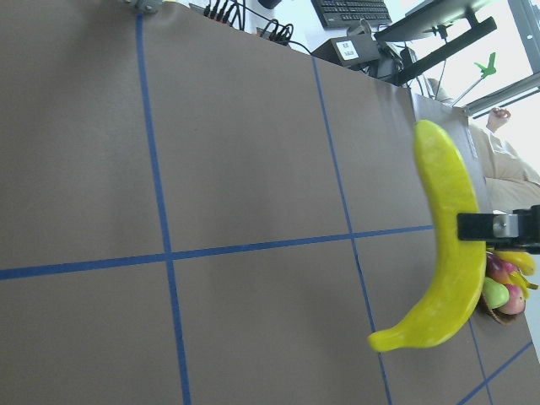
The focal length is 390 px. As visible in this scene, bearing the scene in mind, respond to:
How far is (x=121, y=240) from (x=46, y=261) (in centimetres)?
8.4

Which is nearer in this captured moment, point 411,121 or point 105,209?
point 105,209

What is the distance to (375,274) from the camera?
787mm

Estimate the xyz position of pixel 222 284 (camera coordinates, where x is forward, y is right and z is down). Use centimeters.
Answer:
(54.7, -6.7, 11.3)

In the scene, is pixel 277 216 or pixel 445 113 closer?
pixel 277 216

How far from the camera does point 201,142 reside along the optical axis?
0.591 meters

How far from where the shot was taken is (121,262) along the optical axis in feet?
1.525

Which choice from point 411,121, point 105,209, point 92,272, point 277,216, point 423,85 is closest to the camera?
point 92,272

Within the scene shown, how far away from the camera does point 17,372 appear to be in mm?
372

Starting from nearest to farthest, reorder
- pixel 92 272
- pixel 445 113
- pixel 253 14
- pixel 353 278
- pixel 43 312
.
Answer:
pixel 43 312 < pixel 92 272 < pixel 353 278 < pixel 253 14 < pixel 445 113

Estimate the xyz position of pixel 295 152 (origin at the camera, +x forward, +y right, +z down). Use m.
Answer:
(0.727, 0.048, -0.096)

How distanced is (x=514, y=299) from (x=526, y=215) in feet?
3.023

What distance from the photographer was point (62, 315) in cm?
41.0

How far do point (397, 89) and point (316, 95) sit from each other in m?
0.376

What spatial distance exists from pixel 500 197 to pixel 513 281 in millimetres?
672

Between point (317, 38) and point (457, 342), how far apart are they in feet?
2.827

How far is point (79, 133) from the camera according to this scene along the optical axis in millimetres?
475

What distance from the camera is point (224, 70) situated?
66.5cm

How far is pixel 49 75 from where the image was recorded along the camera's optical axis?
470 mm

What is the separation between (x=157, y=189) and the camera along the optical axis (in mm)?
522

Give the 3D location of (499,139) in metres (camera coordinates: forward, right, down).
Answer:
(1.805, 1.058, -0.298)

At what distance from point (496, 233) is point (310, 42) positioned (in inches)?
35.13

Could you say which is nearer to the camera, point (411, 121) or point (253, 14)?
point (253, 14)
